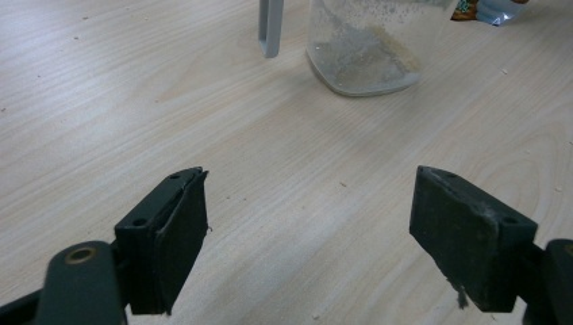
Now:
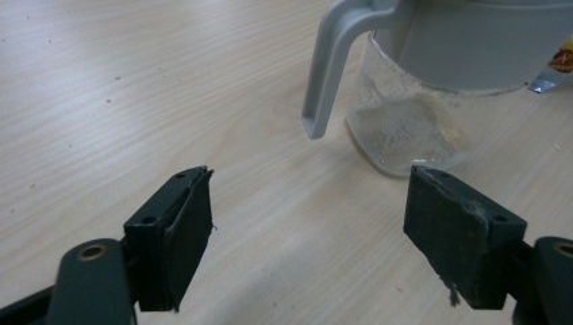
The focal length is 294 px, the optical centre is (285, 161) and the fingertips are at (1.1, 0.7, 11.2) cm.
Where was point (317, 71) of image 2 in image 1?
out of view
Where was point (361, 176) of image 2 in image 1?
[317, 96]
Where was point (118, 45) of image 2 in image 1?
out of view
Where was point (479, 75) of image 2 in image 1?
out of view
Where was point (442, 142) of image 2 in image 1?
[396, 65]
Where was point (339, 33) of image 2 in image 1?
out of view
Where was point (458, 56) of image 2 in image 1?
out of view
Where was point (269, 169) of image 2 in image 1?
[230, 92]
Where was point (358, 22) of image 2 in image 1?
out of view
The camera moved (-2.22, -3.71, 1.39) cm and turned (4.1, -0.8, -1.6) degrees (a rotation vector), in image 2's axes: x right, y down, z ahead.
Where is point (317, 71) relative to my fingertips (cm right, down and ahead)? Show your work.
Same point in image 1: out of view, so can't triangulate
Depth ≈ 14.8 cm
Right of the camera = (x - centre x) × depth / focal length = (317 - 285) × 14.8 / 294 = 1.6 cm
Down from the camera = (y - centre y) × depth / focal length = (71 - 161) × 14.8 / 294 = -4.5 cm
Offset = (right, down, depth) - fingertips = (1.6, -4.5, 14.8) - (1.1, 0.7, 11.2) = (0.5, -5.2, 3.6) cm
Between the fingers? no
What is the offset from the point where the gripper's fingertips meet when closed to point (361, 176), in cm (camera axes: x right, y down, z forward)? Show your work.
Same point in image 1: (317, 96)
Lens distortion: small
Without the rotation = (317, 96) rotated by (-4.1, 0.8, 1.6) degrees = (322, 119)
Disparity in y = 119 - 176 = -57 px
Pixels from centre = 119 - 161 = -42 px
Depth = (focal length × move down - pixels from centre × move ahead) / disparity = (294 × (-3.71) - (-42) × 1.39) / (-57) = (-1090.74 - (-58.38)) / (-57) = -1032.36 / (-57) = 18.1 cm
Right of the camera = (x - centre x) × depth / focal length = (361 - 285) × 18.1 / 294 = 4.7 cm
Down from the camera = (y - centre y) × depth / focal length = (176 - 161) × 18.1 / 294 = 0.9 cm
Offset = (right, down, depth) - fingertips = (4.7, 0.9, 18.1) - (1.1, 0.7, 11.2) = (3.6, 0.2, 6.9) cm
Between the fingers? no
